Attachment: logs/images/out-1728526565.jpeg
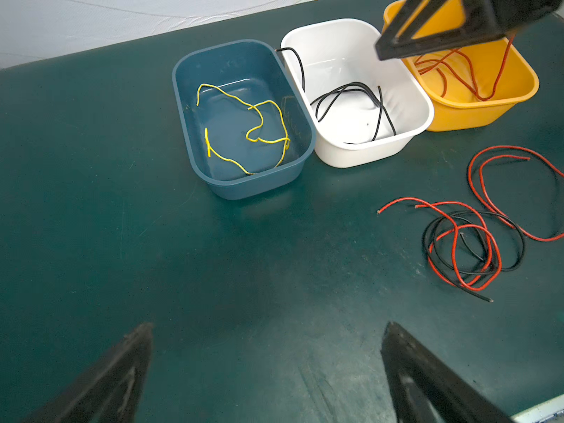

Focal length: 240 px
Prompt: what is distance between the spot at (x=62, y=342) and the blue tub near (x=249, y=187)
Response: 0.276 metres.

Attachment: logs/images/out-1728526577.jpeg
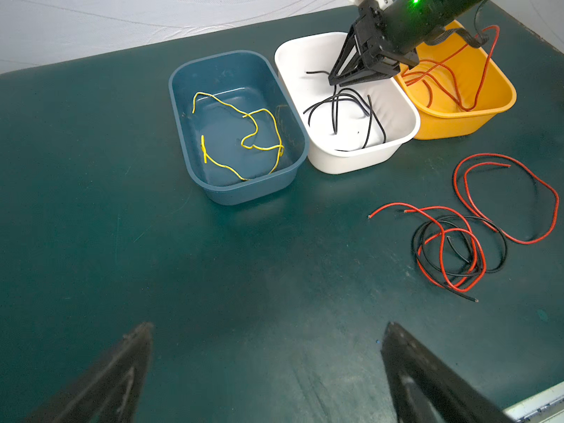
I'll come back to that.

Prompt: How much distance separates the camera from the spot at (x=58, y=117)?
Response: 0.398 metres.

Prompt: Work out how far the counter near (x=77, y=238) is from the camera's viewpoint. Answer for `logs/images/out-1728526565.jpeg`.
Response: 0.308 metres.

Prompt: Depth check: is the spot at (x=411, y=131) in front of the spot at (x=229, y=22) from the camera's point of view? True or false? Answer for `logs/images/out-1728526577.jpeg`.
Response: True.

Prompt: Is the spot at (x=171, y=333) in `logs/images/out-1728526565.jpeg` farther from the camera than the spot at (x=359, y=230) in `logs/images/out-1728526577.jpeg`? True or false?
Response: False.

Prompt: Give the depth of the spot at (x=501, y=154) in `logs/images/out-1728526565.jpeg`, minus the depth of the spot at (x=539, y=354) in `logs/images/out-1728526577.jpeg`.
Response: 0.090 metres.

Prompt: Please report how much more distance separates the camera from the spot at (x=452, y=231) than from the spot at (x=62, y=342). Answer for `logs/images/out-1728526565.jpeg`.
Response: 0.066 metres.

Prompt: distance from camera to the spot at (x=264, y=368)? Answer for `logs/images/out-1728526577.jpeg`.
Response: 0.266 metres.

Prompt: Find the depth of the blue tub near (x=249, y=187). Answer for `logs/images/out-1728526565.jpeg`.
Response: 0.298 metres.

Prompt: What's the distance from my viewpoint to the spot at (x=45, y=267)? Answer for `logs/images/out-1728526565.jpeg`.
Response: 0.292 metres.

